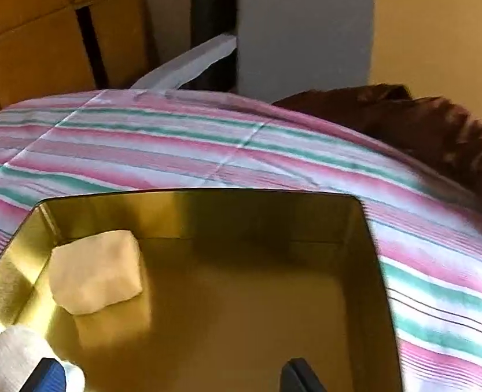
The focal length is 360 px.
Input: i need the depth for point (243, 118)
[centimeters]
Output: around 48.7 cm
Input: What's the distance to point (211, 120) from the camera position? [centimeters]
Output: around 49.2 cm
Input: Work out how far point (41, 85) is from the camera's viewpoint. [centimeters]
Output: around 92.1 cm
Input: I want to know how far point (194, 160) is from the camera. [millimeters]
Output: around 408 mm
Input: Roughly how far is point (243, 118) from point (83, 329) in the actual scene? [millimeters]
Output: around 347 mm
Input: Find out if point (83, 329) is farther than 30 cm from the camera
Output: no
